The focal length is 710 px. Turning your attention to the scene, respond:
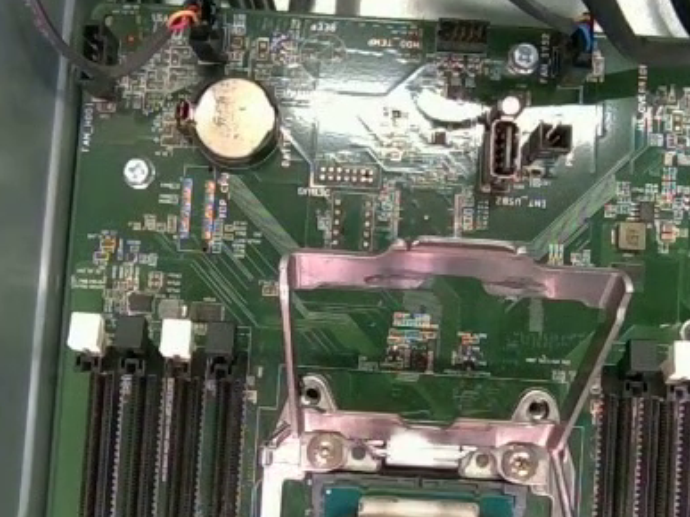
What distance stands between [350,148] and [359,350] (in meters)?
0.051

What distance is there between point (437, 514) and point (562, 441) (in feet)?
0.118

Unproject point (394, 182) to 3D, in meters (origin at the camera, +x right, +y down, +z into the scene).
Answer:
(0.013, -0.019, 0.180)

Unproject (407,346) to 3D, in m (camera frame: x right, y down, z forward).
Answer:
(0.016, 0.022, 0.175)

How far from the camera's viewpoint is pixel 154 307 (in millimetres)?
178

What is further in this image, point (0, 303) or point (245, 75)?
point (245, 75)

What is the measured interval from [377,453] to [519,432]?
3.5cm

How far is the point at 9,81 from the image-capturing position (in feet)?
0.513

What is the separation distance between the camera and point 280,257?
178 mm

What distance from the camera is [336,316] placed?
0.177 metres

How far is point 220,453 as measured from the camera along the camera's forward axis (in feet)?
0.562

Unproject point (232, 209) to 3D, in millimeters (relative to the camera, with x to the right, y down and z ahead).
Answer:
(-28, -12, 180)

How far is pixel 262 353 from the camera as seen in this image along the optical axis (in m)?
0.176

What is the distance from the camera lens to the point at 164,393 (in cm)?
17.2

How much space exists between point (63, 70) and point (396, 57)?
83 millimetres

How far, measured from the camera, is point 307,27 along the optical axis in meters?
0.185

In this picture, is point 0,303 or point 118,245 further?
point 118,245

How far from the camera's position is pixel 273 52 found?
18.5 centimetres

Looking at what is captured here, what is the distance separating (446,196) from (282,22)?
0.062 m

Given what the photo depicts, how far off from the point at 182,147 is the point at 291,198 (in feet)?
0.101

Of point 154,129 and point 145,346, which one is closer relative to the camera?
point 145,346
